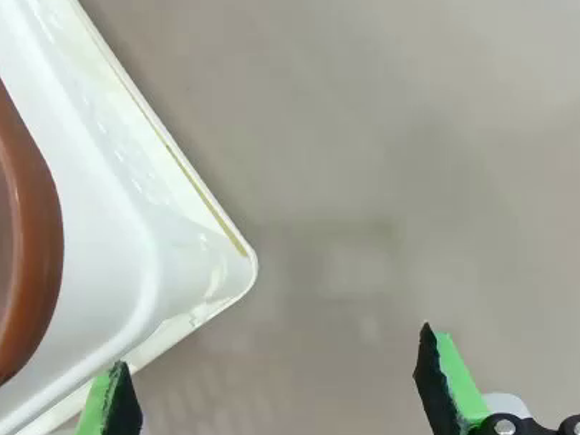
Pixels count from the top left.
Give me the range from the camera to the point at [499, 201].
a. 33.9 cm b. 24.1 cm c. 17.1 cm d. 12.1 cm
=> b.
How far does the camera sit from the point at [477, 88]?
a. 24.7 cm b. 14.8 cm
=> a.
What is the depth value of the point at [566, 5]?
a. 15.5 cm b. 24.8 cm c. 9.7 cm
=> b.
